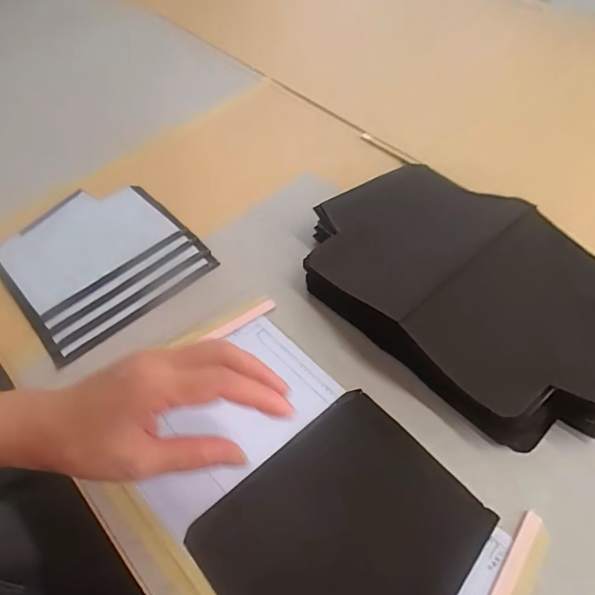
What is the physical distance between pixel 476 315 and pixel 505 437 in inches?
3.72

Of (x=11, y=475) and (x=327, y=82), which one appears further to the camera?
(x=327, y=82)

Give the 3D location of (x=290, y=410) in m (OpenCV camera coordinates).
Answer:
(-0.005, 0.069, 0.262)

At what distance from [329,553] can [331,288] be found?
20.6 centimetres

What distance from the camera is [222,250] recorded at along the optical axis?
45.0 centimetres

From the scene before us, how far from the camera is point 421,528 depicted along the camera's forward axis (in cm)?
29.5

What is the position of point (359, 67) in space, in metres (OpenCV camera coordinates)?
(0.202, -0.760, 1.538)

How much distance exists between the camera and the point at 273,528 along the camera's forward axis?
300mm

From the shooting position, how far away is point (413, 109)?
164.9 cm

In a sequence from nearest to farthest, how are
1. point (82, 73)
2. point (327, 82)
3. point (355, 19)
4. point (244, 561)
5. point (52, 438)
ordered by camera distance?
point (52, 438) < point (244, 561) < point (82, 73) < point (355, 19) < point (327, 82)

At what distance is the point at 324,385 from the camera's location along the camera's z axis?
358 mm

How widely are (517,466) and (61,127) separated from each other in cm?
104.4

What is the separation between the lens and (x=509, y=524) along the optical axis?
30.0 centimetres

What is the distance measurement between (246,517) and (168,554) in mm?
57

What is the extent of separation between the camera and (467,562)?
0.930 feet

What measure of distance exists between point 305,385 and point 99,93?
884mm

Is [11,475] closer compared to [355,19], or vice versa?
[11,475]

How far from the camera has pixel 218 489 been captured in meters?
0.31

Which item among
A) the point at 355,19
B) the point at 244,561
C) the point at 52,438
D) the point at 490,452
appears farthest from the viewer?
the point at 355,19

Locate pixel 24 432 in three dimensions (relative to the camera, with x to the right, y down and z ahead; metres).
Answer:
(-0.151, 0.075, 0.232)

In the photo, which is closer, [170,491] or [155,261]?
[170,491]

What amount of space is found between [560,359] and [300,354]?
7.85 inches

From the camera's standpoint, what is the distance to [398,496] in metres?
0.31
